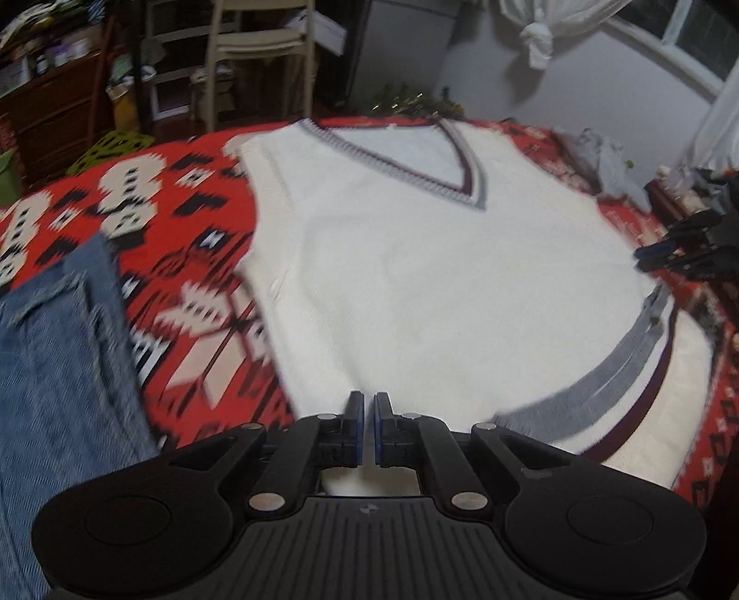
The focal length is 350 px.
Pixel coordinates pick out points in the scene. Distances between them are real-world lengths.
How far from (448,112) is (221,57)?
3.763ft

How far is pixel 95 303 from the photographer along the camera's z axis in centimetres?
14.5

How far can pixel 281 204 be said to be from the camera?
0.773 feet

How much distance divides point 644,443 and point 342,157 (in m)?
0.349

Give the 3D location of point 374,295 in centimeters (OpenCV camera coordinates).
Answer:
(0.2, -1.5, 20.3)

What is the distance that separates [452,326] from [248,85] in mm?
1540

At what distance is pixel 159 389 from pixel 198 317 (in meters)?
0.048

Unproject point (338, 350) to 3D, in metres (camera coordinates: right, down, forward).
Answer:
(-0.016, 0.015, 0.179)

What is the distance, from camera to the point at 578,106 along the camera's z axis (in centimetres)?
102.9

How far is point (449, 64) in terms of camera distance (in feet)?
4.727

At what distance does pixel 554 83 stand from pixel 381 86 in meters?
0.817

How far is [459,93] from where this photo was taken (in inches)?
59.17

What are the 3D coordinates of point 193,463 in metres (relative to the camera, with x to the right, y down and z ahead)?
(-0.045, 0.036, 0.074)

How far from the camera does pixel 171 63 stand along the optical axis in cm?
103.6

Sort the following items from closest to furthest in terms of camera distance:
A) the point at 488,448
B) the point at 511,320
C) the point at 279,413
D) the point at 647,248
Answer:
1. the point at 488,448
2. the point at 279,413
3. the point at 511,320
4. the point at 647,248

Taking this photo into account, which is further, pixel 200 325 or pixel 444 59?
pixel 444 59

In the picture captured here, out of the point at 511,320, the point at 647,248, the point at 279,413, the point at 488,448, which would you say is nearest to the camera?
the point at 488,448

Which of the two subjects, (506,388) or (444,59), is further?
(444,59)

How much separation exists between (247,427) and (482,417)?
0.408 feet

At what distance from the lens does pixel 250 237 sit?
0.224 metres

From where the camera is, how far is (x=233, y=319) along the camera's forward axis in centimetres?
18.6

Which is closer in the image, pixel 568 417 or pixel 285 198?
pixel 568 417

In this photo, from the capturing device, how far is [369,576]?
0.138 ft
